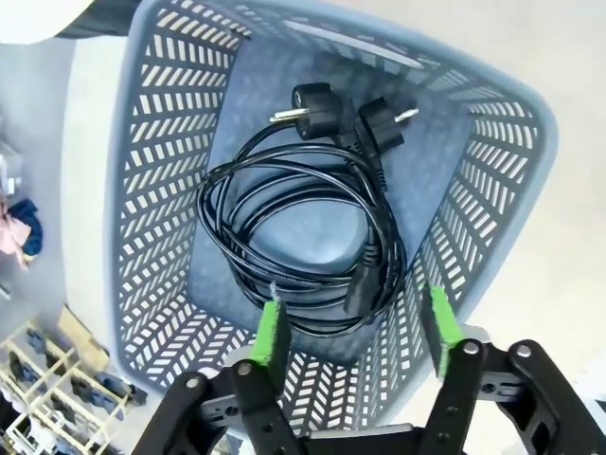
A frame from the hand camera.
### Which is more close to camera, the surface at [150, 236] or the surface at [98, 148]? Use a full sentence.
Of the surface at [150, 236] and the surface at [98, 148], the shallower in depth is the surface at [150, 236].

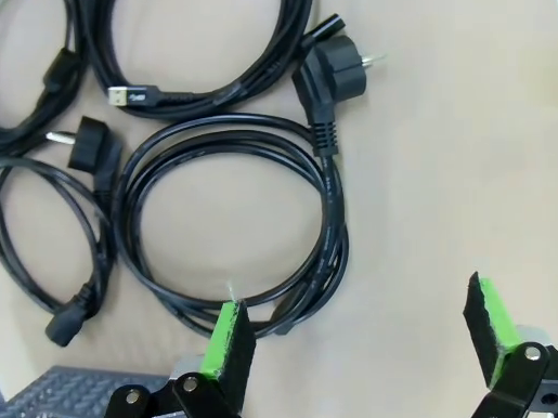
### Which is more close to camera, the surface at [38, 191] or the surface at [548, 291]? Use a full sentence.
Of the surface at [38, 191] and the surface at [548, 291], the shallower in depth is the surface at [548, 291].

